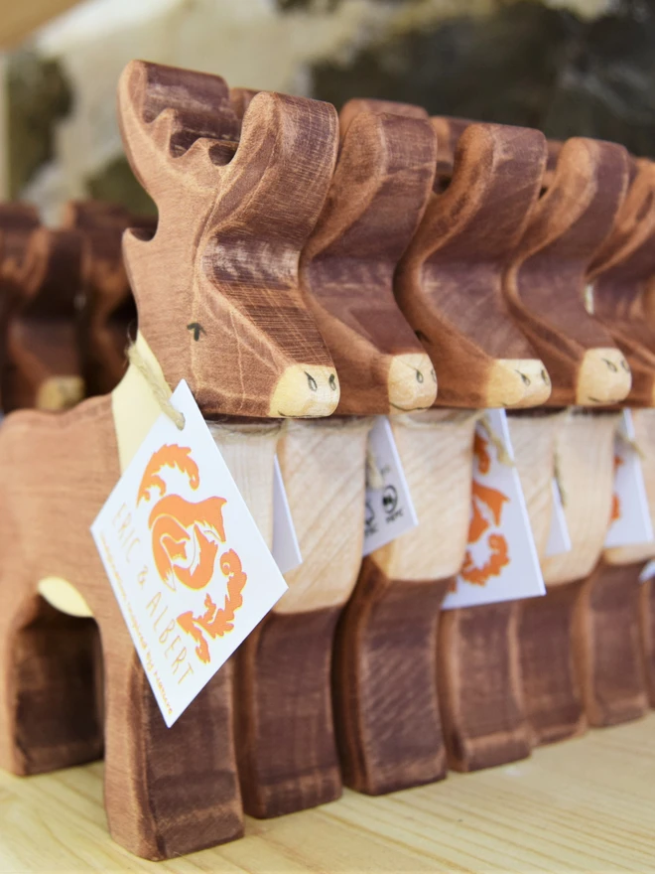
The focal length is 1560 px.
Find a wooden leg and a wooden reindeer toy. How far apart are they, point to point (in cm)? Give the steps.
Wooden leg: at (388, 683), depth ≈ 36.8 cm
Wooden reindeer toy: at (337, 454), depth ≈ 34.6 cm
Gap across the image ≈ 5.6 cm
Depth gap = 36.8 − 34.6 = 2.2 cm
Straight-line distance = √(gap across the image² + depth gap²) = √(5.6² + 2.2²) = 6.0 cm
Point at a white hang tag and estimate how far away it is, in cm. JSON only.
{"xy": [184, 556], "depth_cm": 32.7}
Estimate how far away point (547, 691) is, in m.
0.402
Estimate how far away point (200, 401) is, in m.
0.324
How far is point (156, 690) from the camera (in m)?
0.328
